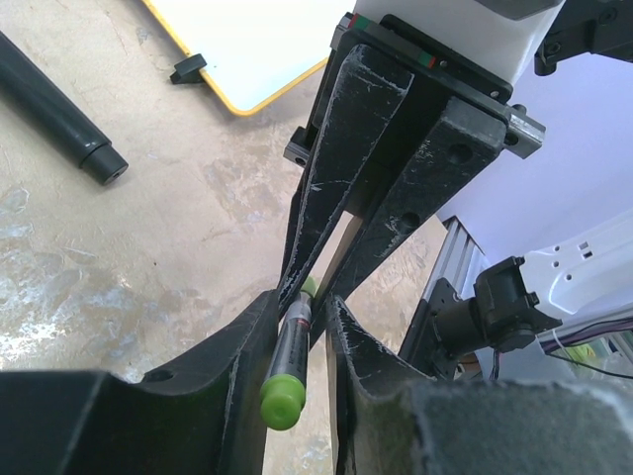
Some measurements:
What direction, left or right, puts the gripper in line with the dark cylinder at 25,84? -> Pretty sure it's left.
How far would my fingertips travel in a straight line to get to the green marker cap at 282,393? Give it in metres. A rough figure will do. -> About 0.06m.
How far ahead of the fingertips is the dark cylinder at 25,84, measured along the gripper's pointing direction? Give it in metres. A rough figure will do. -> Around 0.18m forward.
